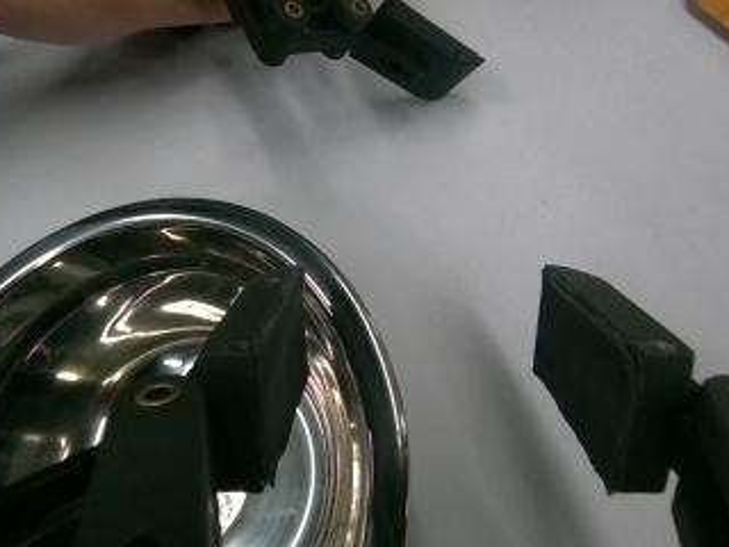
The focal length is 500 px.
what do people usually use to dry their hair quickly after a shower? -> a hair dryer
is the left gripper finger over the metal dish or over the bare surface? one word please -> dish
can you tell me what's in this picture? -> a shiny metal bowl sits on a pale surface with black gripper fingers in front, and another black gripper-like device and part of someone's arm or hand are at the top.
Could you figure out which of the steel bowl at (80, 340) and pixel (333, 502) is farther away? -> The steel bowl at (80, 340).
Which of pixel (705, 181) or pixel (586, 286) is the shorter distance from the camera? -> Pixel (586, 286).
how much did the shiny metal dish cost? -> i can't tell its price from the photo.
